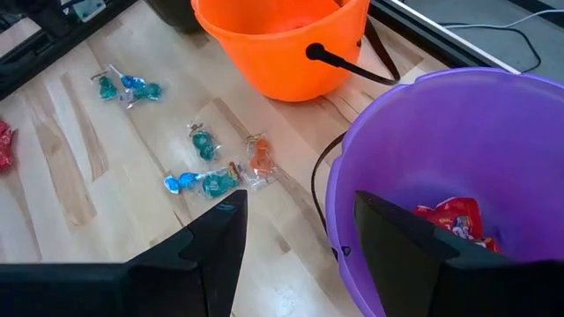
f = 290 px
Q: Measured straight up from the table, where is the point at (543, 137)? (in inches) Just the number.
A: 3.9
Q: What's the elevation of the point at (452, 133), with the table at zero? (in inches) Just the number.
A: 2.8
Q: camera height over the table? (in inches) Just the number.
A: 12.0
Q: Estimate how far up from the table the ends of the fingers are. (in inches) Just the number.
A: 7.8
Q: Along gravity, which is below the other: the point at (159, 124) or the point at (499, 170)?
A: point at (159, 124)
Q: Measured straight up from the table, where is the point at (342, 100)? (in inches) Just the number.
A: 0.0
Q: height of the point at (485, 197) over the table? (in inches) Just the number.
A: 0.7
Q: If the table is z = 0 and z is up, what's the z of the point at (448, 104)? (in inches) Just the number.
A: 4.2
